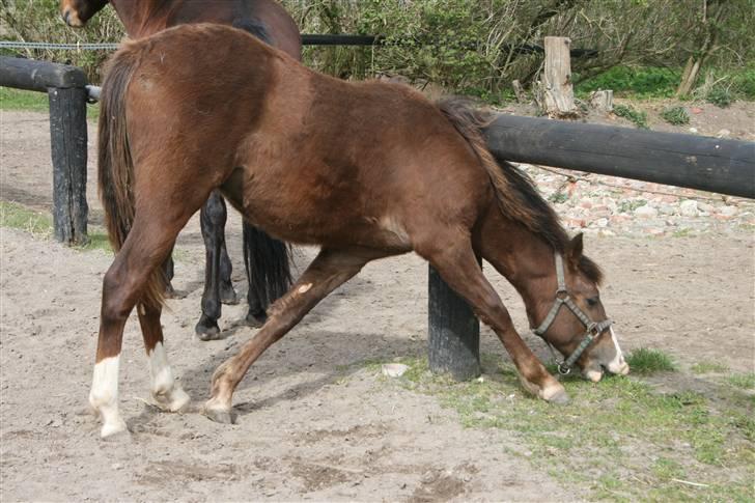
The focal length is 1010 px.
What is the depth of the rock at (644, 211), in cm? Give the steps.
Edges: (634, 211), (657, 211)
Real span ≈ 19.7 cm
Span in pixels = 657 − 634 = 23 px
Distance = focal length × real span / span in pixels = 1010 × 19.7 / 23 = 865.1 cm
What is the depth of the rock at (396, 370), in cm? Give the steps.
Edges: (380, 369), (409, 368)
Real span ≈ 14.4 cm
Span in pixels = √((409 − 380)² + (369 − 368)²) = 29 px
Distance = focal length × real span / span in pixels = 1010 × 14.4 / 29 = 501.5 cm
